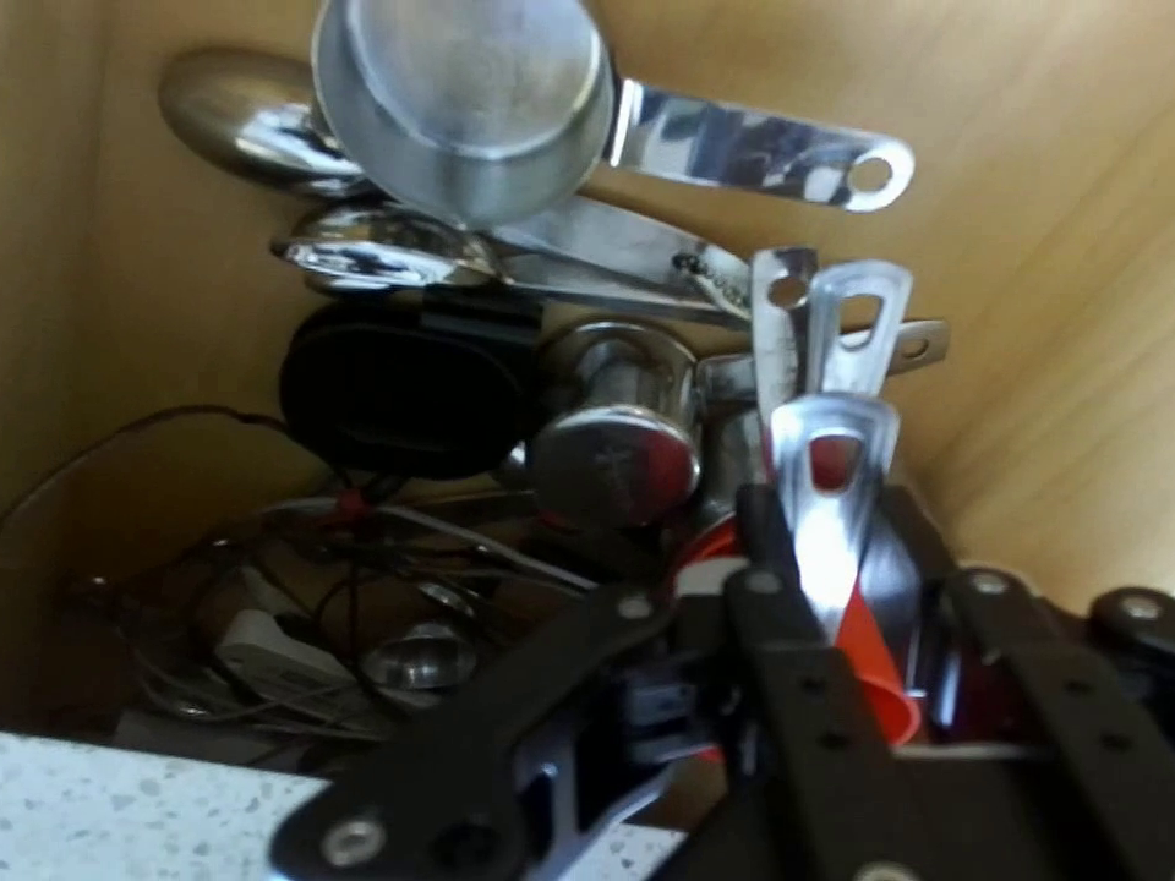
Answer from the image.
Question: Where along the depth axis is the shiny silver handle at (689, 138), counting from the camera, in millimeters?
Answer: 178 millimeters

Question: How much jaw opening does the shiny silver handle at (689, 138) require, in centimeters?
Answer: 1.6 centimeters

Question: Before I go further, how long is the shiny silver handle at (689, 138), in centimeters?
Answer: 6.1 centimeters

